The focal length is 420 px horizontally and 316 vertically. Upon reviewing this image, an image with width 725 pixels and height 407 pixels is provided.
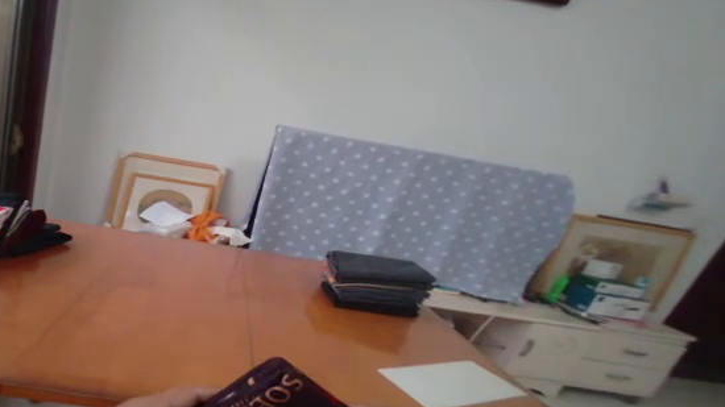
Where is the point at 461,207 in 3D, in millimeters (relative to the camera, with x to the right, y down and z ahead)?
(385, 31, 2002)

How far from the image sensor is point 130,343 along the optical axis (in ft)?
1.642

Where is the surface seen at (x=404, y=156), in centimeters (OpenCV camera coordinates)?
(14.5, -24.4, 186.0)

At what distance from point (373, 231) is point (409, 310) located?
97.5cm

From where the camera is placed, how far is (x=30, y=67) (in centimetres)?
128.0

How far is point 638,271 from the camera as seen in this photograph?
2771 millimetres

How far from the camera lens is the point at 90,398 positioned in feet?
1.281

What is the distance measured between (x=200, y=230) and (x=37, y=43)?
3.548ft

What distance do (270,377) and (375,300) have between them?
668 millimetres

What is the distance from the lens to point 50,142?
1.569 metres

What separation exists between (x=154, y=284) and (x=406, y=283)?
0.531 meters

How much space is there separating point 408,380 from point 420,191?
136.9 cm

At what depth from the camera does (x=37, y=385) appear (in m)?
0.378

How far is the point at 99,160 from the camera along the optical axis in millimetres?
1687

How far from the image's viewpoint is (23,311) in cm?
51.9

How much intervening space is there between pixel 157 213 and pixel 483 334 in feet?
5.314

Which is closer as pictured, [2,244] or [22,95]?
[2,244]

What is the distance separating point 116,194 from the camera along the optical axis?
1737mm

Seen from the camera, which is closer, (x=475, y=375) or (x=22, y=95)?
(x=475, y=375)

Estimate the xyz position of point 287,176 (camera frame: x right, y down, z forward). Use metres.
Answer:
(-0.301, -0.144, 1.713)
